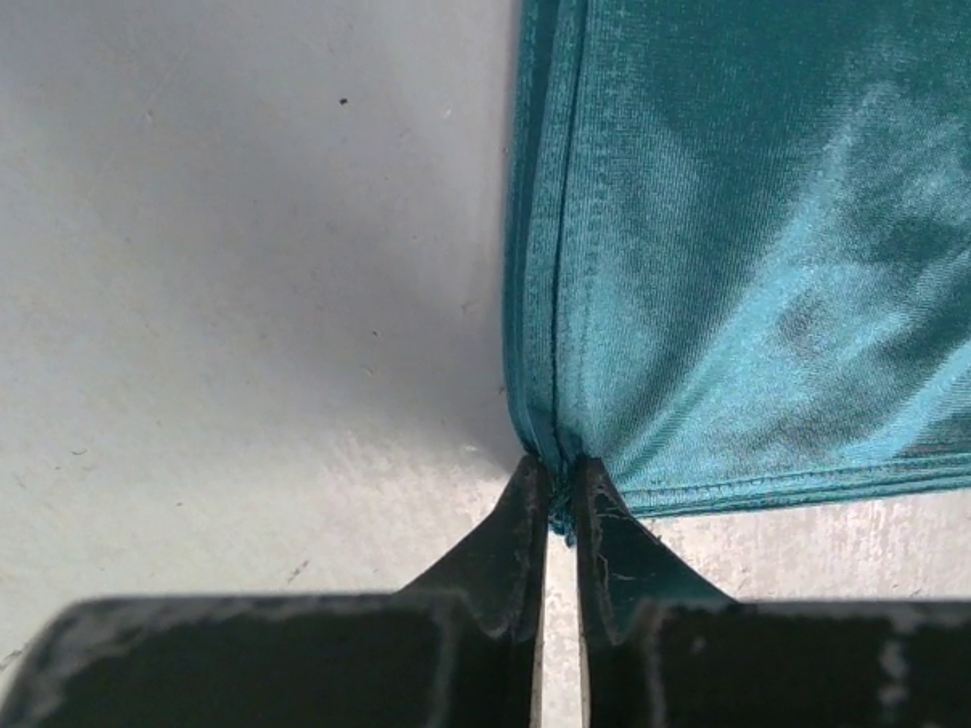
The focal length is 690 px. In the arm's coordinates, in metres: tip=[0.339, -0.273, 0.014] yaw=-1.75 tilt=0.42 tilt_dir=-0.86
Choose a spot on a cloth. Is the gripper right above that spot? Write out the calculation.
Cloth: pixel (881, 224)
Where the gripper would land: (563, 459)
Gap right in the image ≈ 0.068 m
Gap up in the image ≈ 0.047 m
Image right, in the arm's axes = (cos(yaw), sin(yaw)) = (cos(-1.75), sin(-1.75)) = (-0.178, -0.984)
Image up, in the arm's axes = (-sin(yaw), cos(yaw)) = (0.984, -0.178)
Move = gap right * image right + gap up * image up = 0.068 * (-0.178, -0.984) + 0.047 * (0.984, -0.178) = (0.034, -0.075) m
New position = tip + move = (0.339, -0.273) + (0.034, -0.075) = (0.373, -0.348) m
Distance to move = sqrt(0.034^2 + (-0.075)^2) = 0.082 m
Lined up (within 0.02 m)? 0.082 >= 0.02, so no
